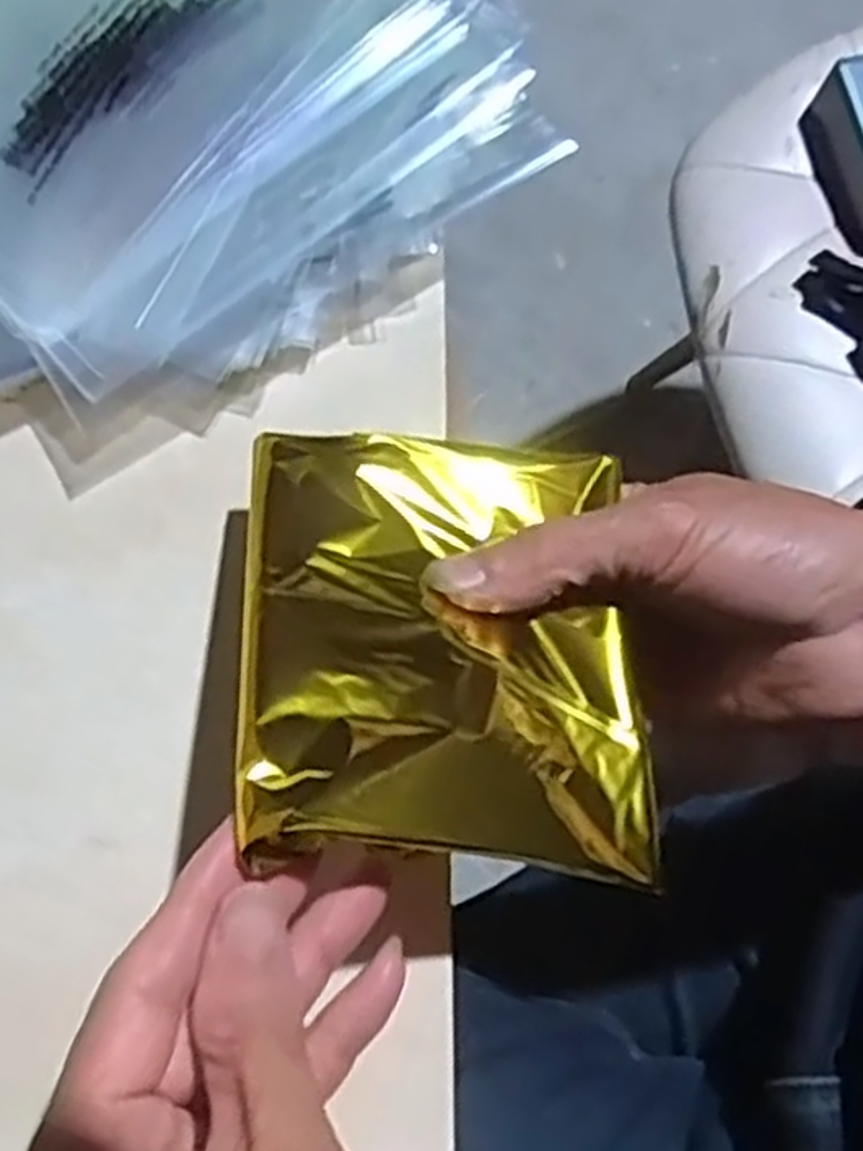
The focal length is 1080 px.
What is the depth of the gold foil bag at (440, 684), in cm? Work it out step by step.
Edge pixels: (446, 441), (446, 851)
True size ≈ 11.5 cm
Size in the image = 851 - 441 = 410 px
Distance = focal length · true size / size in the image = 1080 · 11.5 / 410 = 30.3 cm
